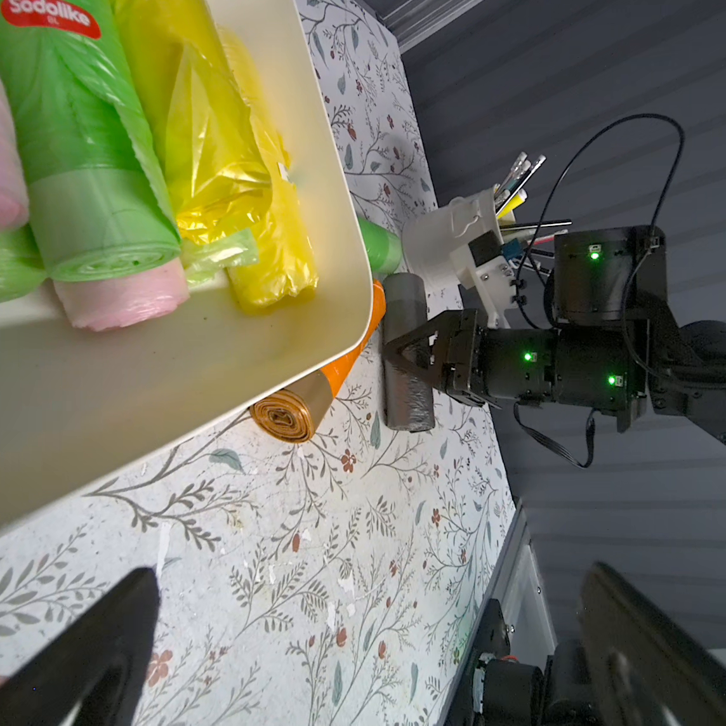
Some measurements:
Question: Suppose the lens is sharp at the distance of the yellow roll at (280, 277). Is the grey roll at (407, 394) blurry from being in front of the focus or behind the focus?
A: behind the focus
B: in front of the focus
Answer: A

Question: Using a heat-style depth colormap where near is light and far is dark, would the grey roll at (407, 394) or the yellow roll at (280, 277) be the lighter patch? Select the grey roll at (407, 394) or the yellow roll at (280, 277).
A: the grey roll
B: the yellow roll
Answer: B

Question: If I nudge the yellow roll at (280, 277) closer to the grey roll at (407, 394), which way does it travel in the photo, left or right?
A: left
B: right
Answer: B

